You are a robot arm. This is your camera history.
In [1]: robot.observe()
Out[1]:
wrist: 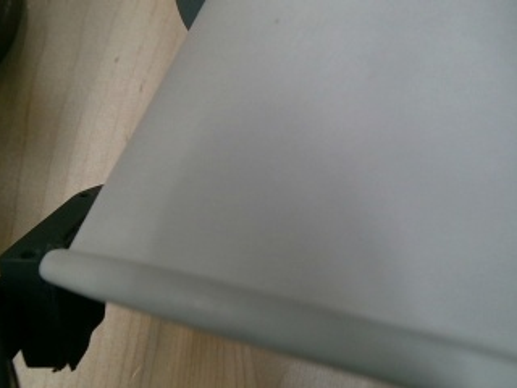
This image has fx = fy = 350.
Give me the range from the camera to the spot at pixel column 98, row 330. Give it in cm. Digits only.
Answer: 14.2
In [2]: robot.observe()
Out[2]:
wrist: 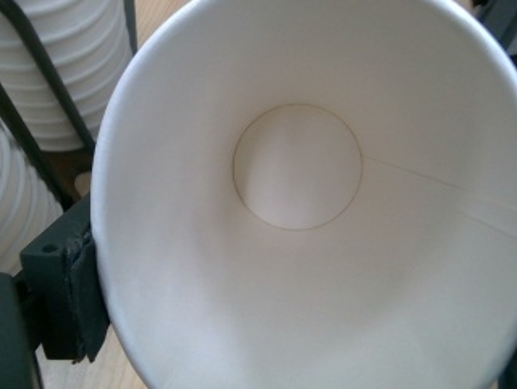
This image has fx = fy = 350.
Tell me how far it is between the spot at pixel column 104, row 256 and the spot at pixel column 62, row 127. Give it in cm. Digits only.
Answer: 15.4
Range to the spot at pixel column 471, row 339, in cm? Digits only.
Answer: 7.4
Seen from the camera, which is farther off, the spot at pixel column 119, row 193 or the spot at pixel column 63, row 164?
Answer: spot at pixel column 63, row 164
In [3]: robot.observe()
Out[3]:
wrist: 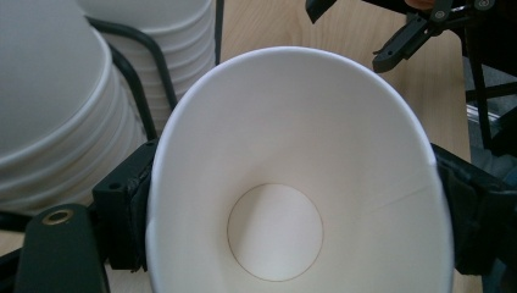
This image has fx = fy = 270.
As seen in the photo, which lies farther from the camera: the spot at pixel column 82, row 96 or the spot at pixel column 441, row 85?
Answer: spot at pixel column 441, row 85
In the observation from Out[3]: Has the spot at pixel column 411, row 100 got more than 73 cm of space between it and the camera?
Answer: no
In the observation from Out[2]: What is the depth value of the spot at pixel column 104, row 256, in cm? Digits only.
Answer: 6.9
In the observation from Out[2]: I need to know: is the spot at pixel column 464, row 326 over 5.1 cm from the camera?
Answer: yes
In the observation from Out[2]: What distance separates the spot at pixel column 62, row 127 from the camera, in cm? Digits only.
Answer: 19.1
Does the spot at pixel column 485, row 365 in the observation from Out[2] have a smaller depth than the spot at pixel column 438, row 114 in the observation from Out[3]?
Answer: yes
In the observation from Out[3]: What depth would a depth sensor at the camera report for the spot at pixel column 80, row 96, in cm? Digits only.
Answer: 9.8
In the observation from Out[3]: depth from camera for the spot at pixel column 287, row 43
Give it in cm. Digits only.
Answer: 35.6
